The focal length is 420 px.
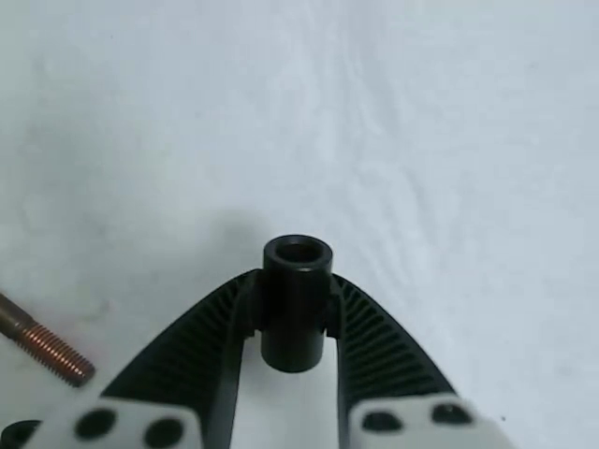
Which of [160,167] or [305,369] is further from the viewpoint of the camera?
[160,167]

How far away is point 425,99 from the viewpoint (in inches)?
5.93

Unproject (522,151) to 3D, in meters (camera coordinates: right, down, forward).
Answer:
(0.075, -0.026, 0.148)

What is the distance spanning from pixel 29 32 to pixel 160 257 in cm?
10.2

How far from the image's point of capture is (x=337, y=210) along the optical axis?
0.151m

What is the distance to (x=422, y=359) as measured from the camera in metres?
0.094

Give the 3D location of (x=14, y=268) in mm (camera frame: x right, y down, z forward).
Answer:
(-110, 16, 158)

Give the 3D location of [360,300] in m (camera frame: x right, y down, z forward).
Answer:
(0.015, 0.021, 0.118)

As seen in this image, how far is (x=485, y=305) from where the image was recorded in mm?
146

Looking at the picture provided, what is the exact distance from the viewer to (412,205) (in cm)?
14.9

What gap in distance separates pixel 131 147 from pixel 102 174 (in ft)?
0.048

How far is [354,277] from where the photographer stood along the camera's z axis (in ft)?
0.491

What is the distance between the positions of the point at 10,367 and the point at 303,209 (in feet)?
0.405

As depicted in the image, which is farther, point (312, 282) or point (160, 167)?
point (160, 167)

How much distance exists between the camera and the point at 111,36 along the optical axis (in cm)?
16.0

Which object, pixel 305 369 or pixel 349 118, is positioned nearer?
pixel 305 369

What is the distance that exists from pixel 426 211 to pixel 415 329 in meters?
0.041

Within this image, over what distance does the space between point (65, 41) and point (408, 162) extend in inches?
5.40

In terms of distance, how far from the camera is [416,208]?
0.149 metres

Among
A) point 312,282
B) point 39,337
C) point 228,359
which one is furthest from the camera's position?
point 39,337

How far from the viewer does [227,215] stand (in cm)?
15.4

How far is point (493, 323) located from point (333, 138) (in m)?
0.085

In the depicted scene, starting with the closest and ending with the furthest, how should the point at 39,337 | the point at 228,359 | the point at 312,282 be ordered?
1. the point at 228,359
2. the point at 312,282
3. the point at 39,337
